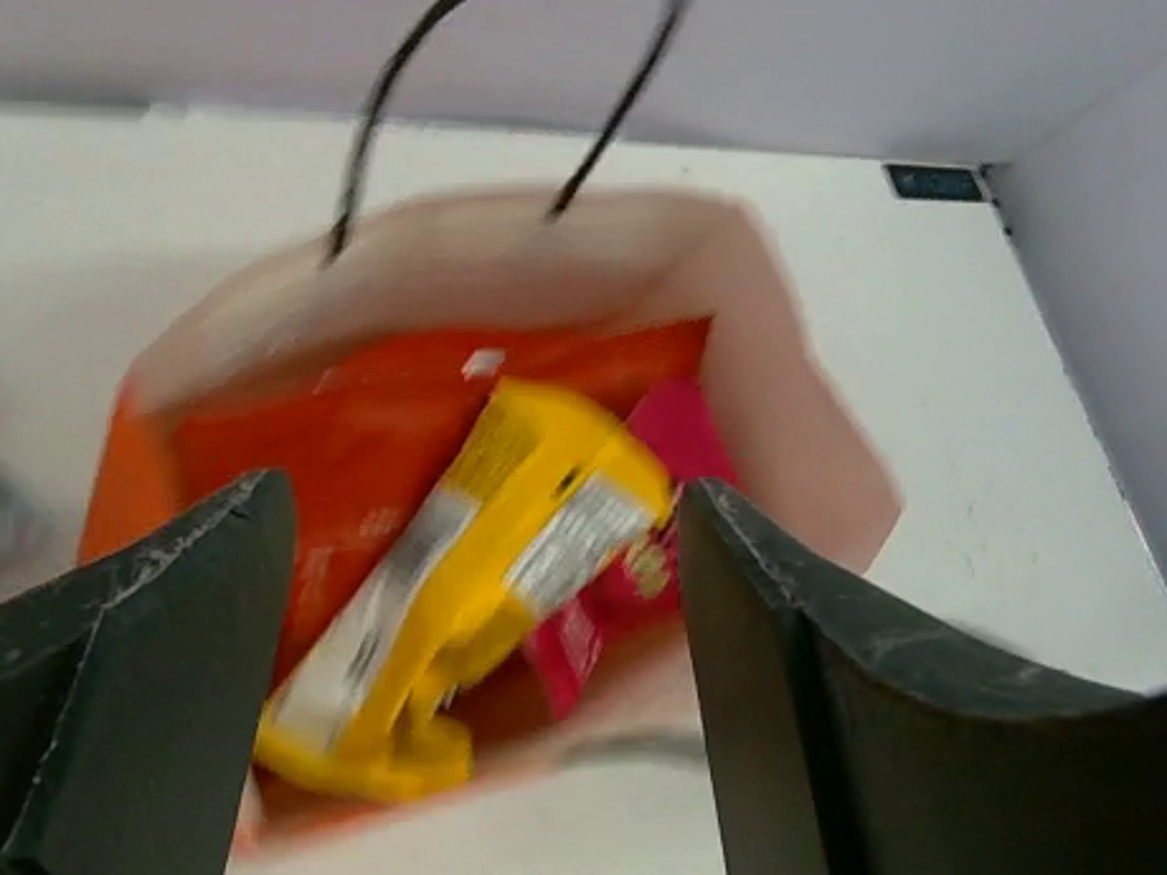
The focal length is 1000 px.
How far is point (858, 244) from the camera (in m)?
0.759
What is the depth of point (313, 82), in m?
0.586
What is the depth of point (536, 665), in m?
0.296
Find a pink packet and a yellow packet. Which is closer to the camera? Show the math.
Pink packet: pixel (632, 592), depth ≈ 32.6 cm
Yellow packet: pixel (549, 488), depth ≈ 28.2 cm
Compare the depths: 28.2 < 32.6
Closer: yellow packet
